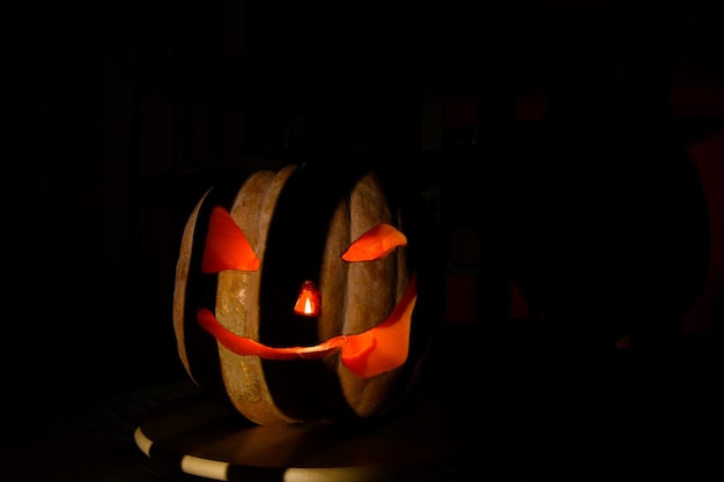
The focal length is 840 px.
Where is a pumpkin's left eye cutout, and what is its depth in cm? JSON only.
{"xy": [227, 245], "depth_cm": 84.6}
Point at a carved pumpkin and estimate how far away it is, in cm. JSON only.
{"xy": [308, 294], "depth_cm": 81.9}
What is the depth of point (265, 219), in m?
0.842
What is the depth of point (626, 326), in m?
0.994
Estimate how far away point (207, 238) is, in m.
0.851
